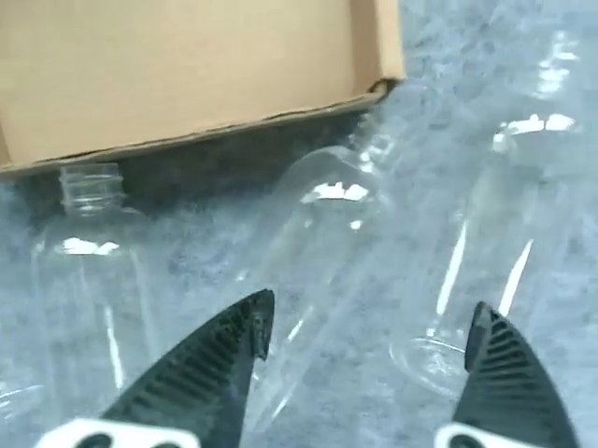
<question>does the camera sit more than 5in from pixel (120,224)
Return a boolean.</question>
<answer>True</answer>
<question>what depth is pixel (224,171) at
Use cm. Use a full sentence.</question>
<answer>Looking through the camera, pixel (224,171) is about 14.8cm away.</answer>
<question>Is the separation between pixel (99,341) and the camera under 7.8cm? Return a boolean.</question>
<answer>False</answer>
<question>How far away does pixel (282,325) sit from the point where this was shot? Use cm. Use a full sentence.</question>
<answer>From the lens, pixel (282,325) is about 15.8cm away.</answer>
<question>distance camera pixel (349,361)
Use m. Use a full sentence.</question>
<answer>Pixel (349,361) appears at a camera distance of 0.158m.</answer>
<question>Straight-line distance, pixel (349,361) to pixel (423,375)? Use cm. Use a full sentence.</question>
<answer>The distance separating pixel (349,361) and pixel (423,375) is roughly 2.8cm.</answer>
